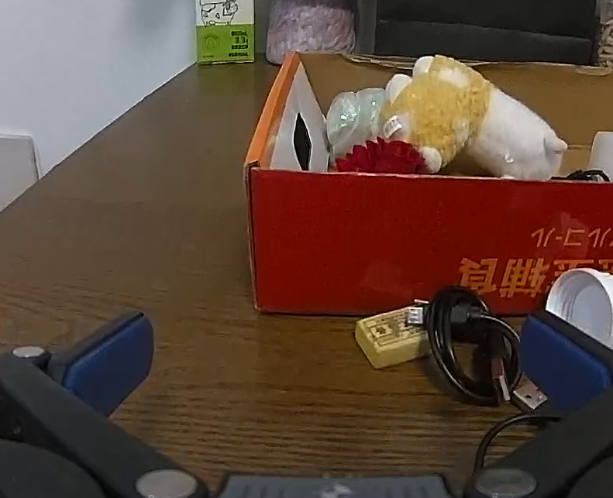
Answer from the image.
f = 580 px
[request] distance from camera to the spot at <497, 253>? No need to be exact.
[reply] About 24 cm.
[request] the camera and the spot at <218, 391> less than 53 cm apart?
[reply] yes
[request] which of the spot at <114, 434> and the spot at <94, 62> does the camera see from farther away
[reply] My answer is the spot at <94, 62>.
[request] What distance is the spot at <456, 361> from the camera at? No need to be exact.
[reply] 22 cm, roughly.
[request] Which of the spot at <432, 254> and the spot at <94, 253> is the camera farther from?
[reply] The spot at <94, 253>, it's more distant.
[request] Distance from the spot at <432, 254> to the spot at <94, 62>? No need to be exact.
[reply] 76 cm
